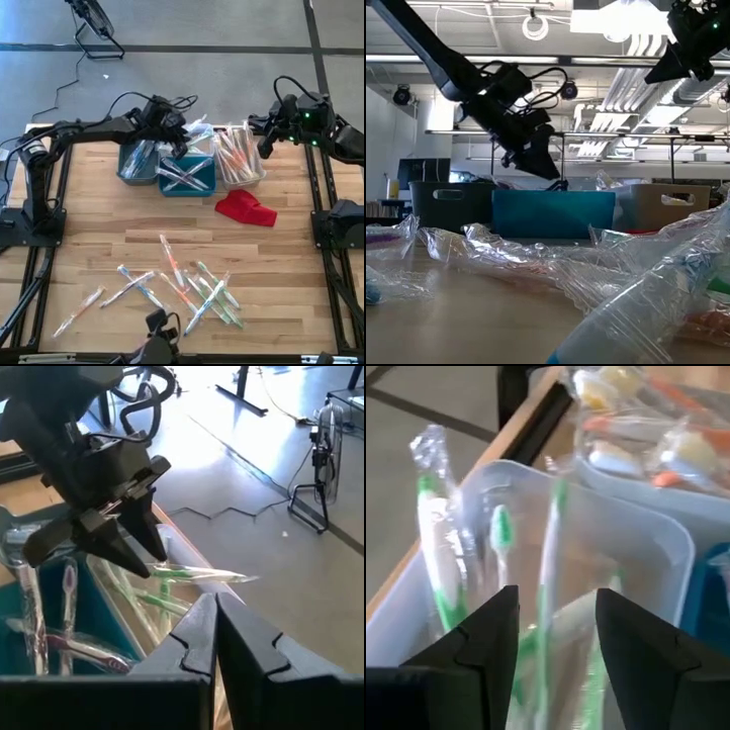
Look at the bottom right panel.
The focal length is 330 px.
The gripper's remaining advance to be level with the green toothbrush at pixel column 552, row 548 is 0.067 m.
